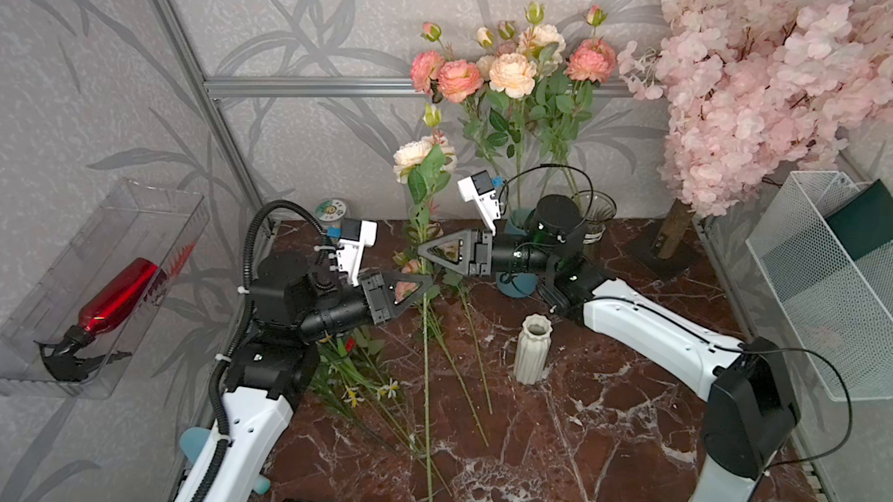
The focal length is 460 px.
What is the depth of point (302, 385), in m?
0.527
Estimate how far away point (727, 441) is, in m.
0.486
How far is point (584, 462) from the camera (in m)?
0.845
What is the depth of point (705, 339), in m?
0.507
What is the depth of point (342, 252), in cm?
61.8
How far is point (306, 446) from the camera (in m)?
0.866
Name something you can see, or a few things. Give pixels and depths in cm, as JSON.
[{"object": "small white yellow flowers", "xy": [349, 397], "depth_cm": 85.4}]
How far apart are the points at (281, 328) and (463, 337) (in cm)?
52.8
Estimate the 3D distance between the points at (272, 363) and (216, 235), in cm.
66.7
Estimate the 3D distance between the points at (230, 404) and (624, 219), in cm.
105.3
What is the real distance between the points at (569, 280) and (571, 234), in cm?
7.7
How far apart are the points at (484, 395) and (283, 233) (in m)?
0.688
